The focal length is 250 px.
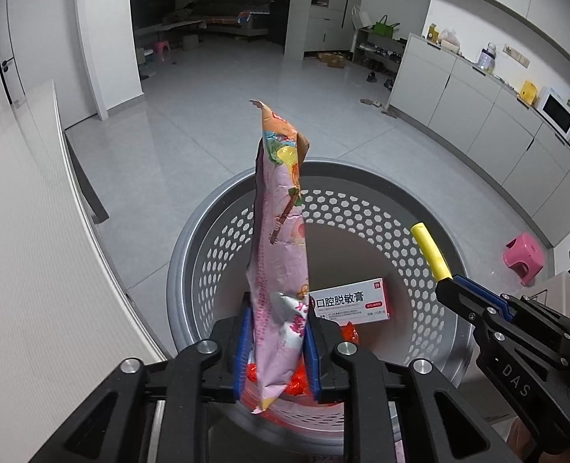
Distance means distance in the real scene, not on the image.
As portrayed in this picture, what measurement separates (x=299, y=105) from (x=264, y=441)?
6.942ft

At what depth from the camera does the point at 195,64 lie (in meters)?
2.463

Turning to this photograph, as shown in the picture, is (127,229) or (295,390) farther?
(127,229)

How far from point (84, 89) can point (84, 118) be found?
303 millimetres

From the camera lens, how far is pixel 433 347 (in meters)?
0.193

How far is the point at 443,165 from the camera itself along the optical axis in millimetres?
1652

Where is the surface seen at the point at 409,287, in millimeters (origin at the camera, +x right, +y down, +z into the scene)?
(150, 66, 269)

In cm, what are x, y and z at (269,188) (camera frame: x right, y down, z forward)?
(-0.6, -1.6, 9.4)

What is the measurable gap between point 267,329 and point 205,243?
0.129m

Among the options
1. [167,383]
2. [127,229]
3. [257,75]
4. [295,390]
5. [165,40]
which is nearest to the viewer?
[167,383]

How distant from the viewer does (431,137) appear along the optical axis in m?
1.871

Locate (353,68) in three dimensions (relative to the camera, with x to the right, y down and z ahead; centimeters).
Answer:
(99.4, -231.2, 292.1)

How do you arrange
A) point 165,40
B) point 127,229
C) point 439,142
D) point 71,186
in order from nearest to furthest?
1. point 71,186
2. point 127,229
3. point 439,142
4. point 165,40

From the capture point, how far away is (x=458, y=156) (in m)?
1.748

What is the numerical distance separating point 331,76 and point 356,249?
113.59 inches

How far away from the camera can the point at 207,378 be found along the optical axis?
64mm

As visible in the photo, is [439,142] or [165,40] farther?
[165,40]

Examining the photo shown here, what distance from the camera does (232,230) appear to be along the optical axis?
24.8cm

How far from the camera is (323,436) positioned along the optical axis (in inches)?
4.30

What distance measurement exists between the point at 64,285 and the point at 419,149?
2.132m

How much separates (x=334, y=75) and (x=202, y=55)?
6.020 feet

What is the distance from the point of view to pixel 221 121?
1605 millimetres
